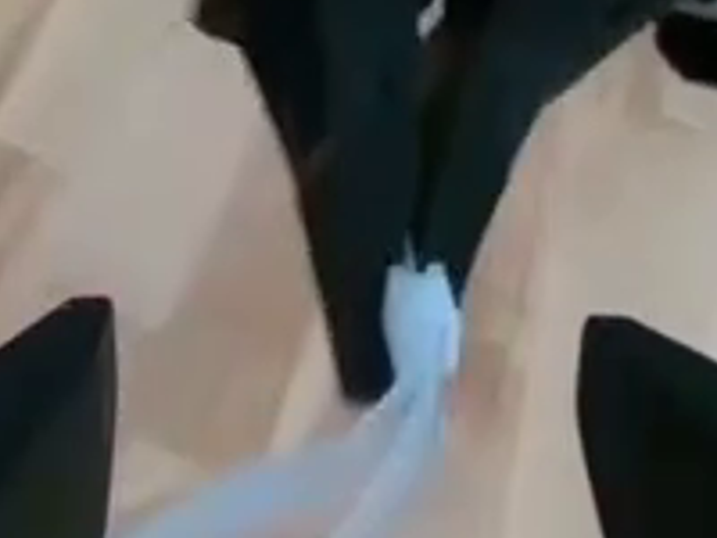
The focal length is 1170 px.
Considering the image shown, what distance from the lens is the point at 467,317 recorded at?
0.44 m

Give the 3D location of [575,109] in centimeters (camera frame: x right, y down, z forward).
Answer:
(9.4, -7.1, 51.6)

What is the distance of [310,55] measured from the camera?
17.4cm

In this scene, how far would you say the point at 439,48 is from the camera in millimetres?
186

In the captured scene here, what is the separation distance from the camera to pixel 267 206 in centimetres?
42.1

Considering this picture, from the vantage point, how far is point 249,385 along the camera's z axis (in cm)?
38.9

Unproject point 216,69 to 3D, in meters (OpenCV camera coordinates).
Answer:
(-0.055, -0.076, 0.435)

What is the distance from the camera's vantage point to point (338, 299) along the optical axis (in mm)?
170

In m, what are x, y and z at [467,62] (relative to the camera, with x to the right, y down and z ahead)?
(0.016, -0.031, 0.175)

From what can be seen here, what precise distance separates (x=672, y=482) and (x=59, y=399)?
4.6cm

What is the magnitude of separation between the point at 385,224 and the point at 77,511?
87 millimetres

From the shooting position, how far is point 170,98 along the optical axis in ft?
1.38

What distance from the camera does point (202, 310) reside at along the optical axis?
1.284ft

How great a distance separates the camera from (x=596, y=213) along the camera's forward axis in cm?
49.5
